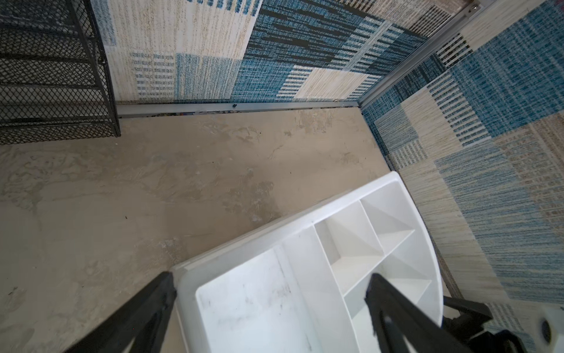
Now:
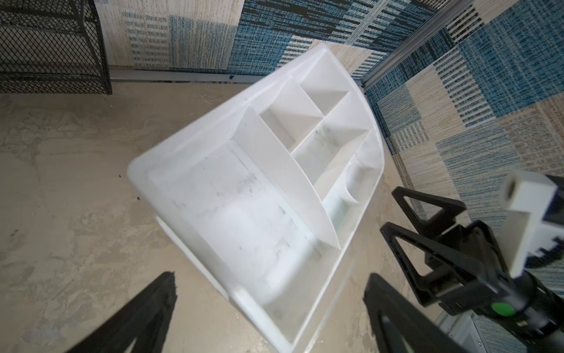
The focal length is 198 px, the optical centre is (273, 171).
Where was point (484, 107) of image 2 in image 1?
[479, 127]
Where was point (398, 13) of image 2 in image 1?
[392, 42]
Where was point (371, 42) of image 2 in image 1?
[367, 68]
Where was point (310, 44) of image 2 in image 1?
[310, 72]
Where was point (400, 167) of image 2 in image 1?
hidden
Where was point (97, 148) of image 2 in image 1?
[102, 189]
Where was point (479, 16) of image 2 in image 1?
[467, 43]
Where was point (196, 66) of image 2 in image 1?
[200, 97]
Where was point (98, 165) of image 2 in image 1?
[103, 208]
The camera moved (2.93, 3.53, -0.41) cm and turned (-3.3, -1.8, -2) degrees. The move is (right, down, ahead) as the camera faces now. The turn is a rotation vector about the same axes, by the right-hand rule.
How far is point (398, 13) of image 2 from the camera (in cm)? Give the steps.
Same point in image 1: (392, 42)
Lens distortion: small, but non-square pixels can throw off triangulation
Estimated depth ≈ 51.6 cm
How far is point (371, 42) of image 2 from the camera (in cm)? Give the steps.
Same point in image 1: (367, 68)
Lens distortion: small, but non-square pixels can throw off triangulation
Estimated depth ≈ 59.0 cm
